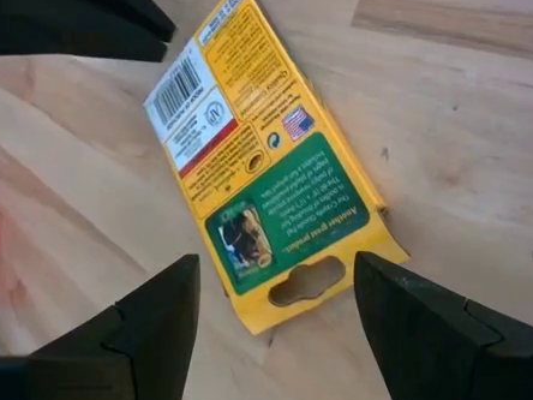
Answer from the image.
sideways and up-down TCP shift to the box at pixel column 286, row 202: Right by 0.3 cm, up by 1.1 cm.
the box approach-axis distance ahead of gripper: 3.0 cm.
